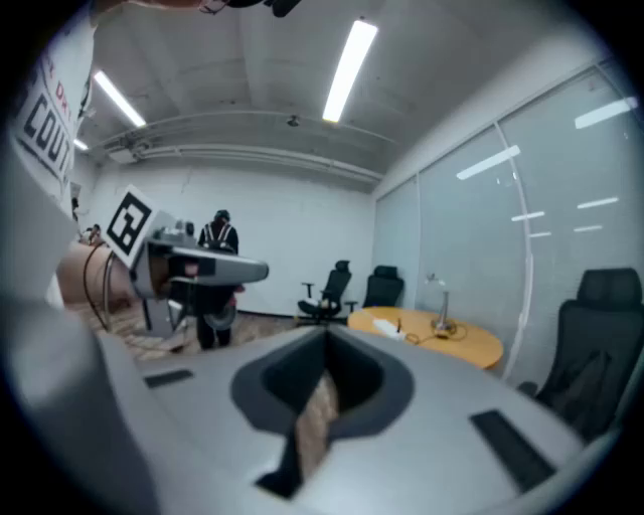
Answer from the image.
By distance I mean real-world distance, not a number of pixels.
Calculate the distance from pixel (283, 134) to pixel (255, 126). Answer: It's about 0.58 meters.
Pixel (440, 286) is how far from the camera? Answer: Looks like 1.24 meters.
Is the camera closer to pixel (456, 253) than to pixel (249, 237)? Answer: yes
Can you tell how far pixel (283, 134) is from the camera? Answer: About 2.41 meters from the camera.
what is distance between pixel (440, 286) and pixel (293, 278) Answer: They're about 2.15 meters apart.
